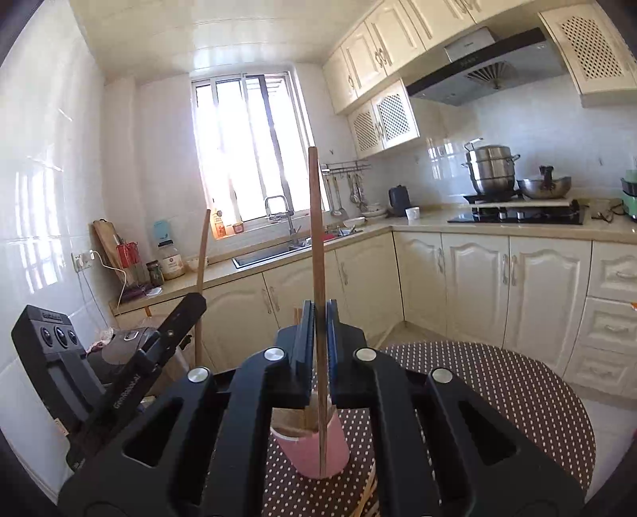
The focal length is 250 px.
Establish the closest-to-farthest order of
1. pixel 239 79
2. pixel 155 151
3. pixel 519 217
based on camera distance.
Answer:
pixel 519 217, pixel 155 151, pixel 239 79

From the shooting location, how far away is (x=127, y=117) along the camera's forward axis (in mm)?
1173

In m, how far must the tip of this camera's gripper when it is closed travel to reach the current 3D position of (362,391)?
0.063

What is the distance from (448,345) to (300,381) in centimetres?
46.9

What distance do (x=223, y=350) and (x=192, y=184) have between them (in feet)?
3.692

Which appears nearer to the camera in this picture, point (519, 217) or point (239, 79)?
point (519, 217)

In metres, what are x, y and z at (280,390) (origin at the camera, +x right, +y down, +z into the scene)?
(-0.013, 0.047, 0.069)

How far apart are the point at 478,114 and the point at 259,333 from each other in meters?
1.911

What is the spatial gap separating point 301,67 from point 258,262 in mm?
1798

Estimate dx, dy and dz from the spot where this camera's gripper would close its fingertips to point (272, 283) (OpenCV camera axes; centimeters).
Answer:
(-24.4, 15.9, 111.1)

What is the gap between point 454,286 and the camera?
1.172 meters

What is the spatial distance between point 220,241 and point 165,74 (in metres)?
1.475

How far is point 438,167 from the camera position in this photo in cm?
168.9

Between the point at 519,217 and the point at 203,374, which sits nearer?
the point at 203,374

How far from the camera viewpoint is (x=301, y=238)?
5.855 feet

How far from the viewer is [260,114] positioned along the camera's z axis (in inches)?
71.39

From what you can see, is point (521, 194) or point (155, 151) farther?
point (155, 151)

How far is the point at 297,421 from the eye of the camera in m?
0.241

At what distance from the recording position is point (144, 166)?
4.398ft

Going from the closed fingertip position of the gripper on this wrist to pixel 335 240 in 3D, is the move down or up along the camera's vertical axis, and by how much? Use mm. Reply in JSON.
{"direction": "up", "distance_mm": 65}

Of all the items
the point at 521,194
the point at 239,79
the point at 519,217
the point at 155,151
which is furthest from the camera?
the point at 239,79

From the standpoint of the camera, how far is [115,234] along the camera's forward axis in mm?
958

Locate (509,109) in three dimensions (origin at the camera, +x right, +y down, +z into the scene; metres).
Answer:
(1.147, -0.822, 0.972)

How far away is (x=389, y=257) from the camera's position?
154.4 centimetres

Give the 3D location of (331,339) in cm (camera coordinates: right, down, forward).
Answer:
(0.5, 3.8, 9.4)

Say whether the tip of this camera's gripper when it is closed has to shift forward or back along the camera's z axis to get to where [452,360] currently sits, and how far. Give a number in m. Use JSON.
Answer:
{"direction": "forward", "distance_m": 0.247}

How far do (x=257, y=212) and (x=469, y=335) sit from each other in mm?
1689
